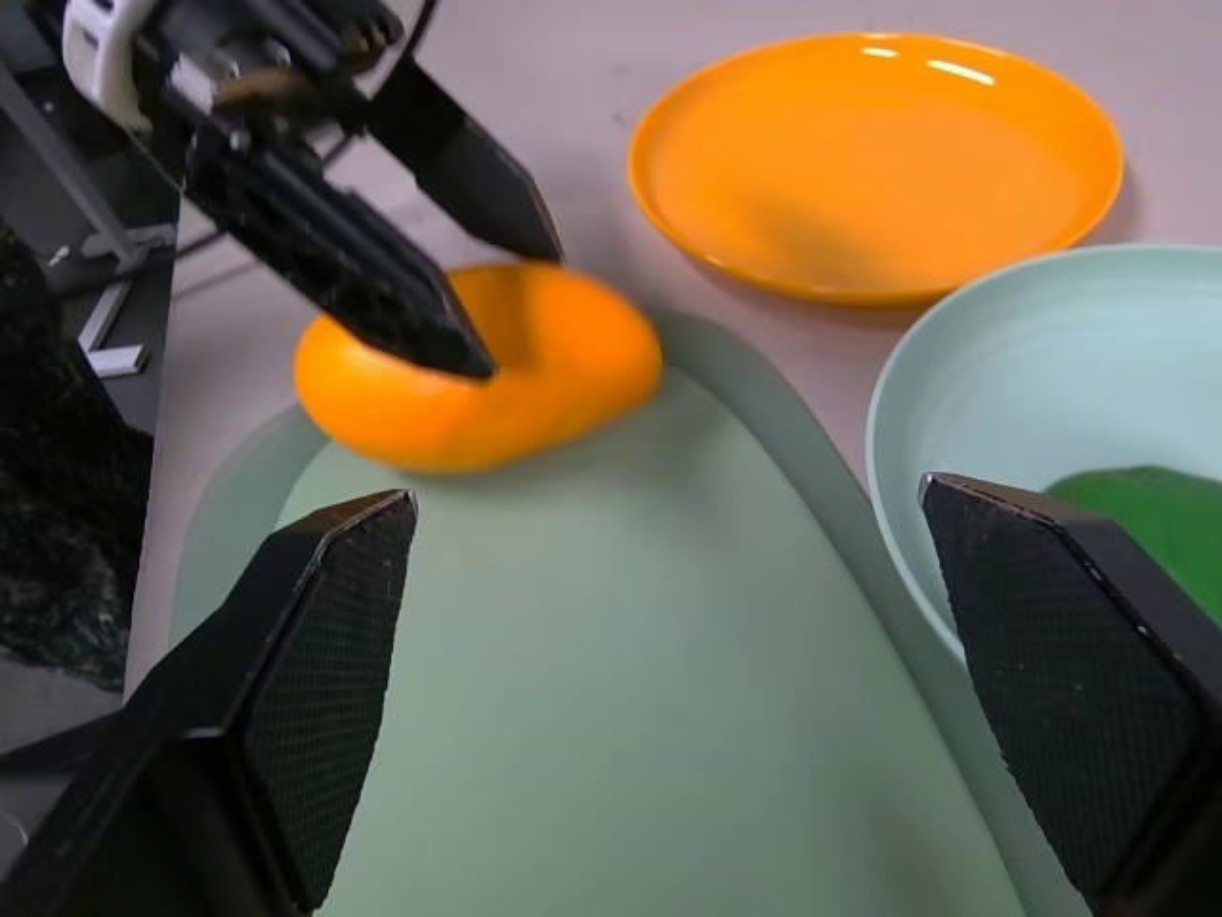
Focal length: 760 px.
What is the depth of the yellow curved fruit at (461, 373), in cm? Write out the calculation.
Actual size ≈ 10.1 cm
Endpoints: (318, 422), (640, 314)
Apparent size = sqrt((640 - 318)^2 + (422 - 314)^2) = 340 px
Depth = focal length * actual size / apparent size = 760 * 10.1 / 340 = 22.6 cm
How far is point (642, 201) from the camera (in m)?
0.31
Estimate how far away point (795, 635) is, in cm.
20.4
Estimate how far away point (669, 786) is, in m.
0.19
